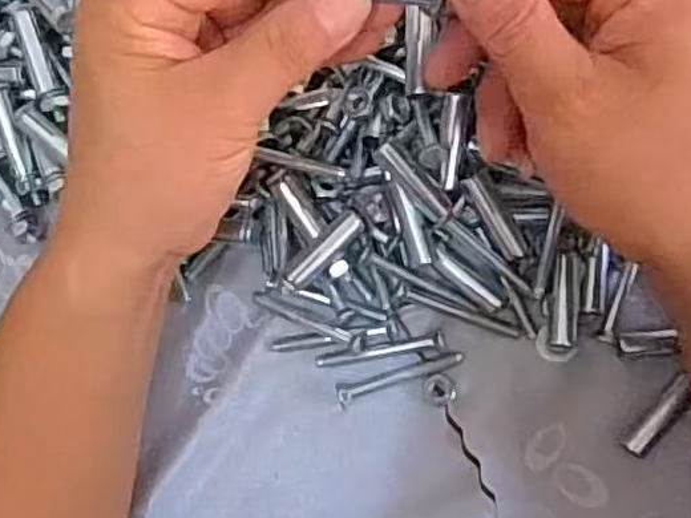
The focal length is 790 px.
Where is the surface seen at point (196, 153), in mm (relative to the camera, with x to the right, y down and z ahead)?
(-48, -33, 251)

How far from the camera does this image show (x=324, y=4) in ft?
0.856

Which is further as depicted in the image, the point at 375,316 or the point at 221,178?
the point at 375,316

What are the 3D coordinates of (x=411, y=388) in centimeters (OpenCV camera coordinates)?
(2.8, 5.7, 34.2)

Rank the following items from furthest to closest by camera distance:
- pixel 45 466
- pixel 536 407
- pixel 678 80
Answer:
pixel 536 407
pixel 45 466
pixel 678 80

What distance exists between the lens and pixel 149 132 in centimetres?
24.9

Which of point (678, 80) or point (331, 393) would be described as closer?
point (678, 80)

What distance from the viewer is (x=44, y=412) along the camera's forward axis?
27.5 centimetres

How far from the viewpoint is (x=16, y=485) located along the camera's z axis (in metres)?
0.273

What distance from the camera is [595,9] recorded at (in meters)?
0.259

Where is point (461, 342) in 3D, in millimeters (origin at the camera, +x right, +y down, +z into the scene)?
(50, 37, 345)

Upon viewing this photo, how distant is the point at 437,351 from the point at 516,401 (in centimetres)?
3.9

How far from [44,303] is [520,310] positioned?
19.4 centimetres

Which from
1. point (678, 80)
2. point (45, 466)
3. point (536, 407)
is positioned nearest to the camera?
point (678, 80)

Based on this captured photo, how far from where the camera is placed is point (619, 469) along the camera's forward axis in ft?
1.093

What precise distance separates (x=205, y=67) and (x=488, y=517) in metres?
0.214

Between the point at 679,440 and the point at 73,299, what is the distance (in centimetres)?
24.6

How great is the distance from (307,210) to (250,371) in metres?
0.077

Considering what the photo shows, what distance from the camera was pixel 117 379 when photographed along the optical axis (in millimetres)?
288

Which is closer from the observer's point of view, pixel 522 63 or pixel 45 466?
pixel 522 63

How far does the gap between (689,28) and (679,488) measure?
0.608 ft

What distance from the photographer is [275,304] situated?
35.4 cm

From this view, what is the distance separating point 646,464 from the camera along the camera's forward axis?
33.1 centimetres
